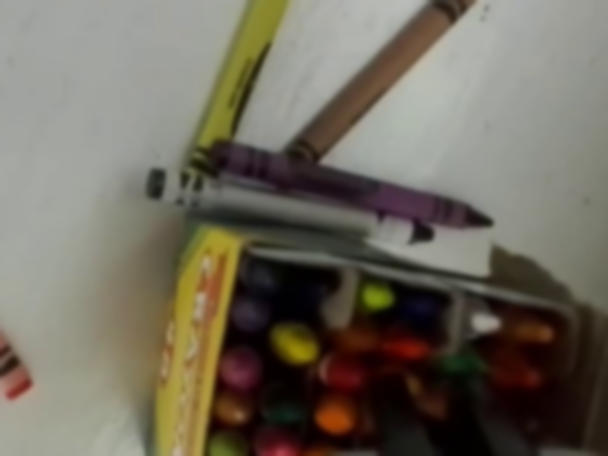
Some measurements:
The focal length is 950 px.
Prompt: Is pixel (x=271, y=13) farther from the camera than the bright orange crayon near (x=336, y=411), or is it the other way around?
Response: pixel (x=271, y=13)

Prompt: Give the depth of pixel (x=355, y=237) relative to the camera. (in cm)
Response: 27.5

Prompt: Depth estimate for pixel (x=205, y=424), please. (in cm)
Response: 19.3

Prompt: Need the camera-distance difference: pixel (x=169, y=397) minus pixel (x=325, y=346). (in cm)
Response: 5.7

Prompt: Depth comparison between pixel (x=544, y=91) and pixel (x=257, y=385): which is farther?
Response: pixel (x=544, y=91)

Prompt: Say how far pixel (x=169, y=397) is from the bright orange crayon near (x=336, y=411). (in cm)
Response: 7.2

